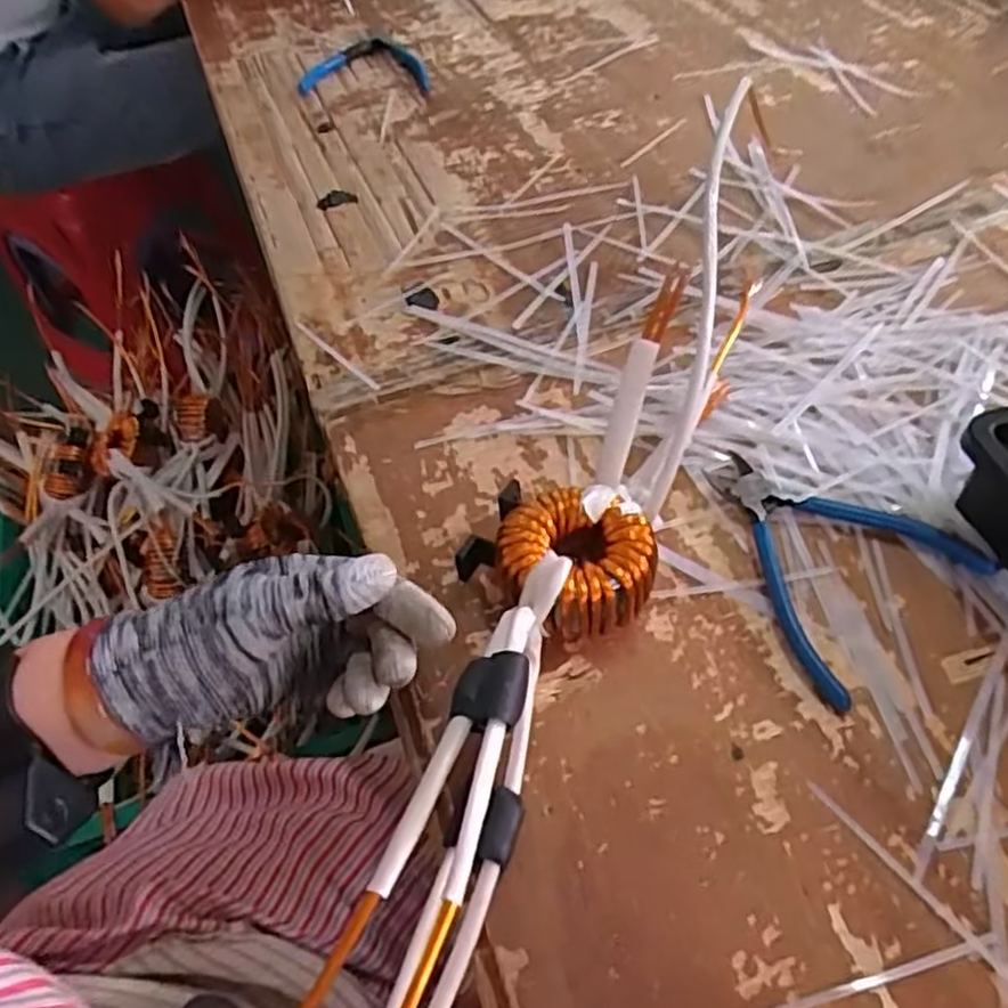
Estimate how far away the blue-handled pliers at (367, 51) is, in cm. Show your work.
Edge pixels: (298, 82), (430, 81)
True size across the view ≈ 13.2 cm
Size in the image = √((430 − 298)² + (82 − 81)²) = 132 px
Focal length ≈ 780 px
Distance from the camera = focal length × true size / size in the image = 780 × 13.2 / 132 = 78.0 cm
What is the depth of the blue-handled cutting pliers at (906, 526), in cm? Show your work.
Edge pixels: (706, 475), (998, 569)
True size across the view ≈ 16.6 cm
Size in the image = √((998 − 706)² + (569 − 475)²) = 307 px
Distance from the camera = focal length × true size / size in the image = 780 × 16.6 / 307 = 42.2 cm
